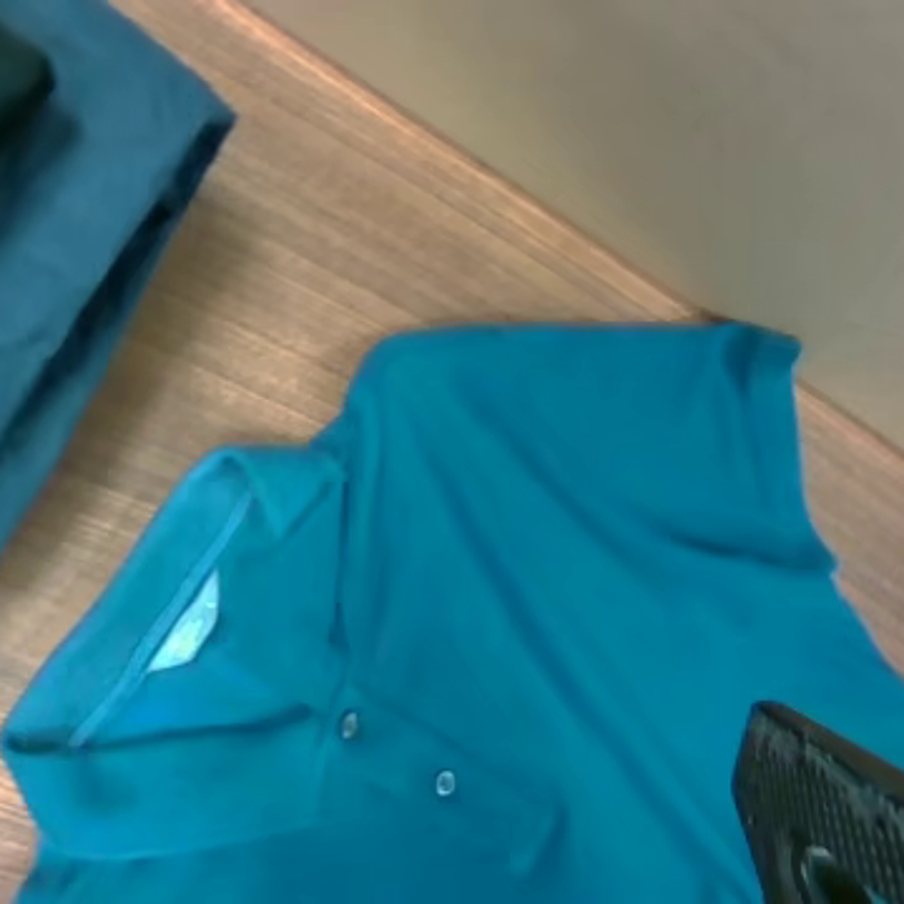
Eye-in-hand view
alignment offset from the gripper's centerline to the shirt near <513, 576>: 85 mm to the right, then 172 mm down
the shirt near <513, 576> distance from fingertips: 341 mm
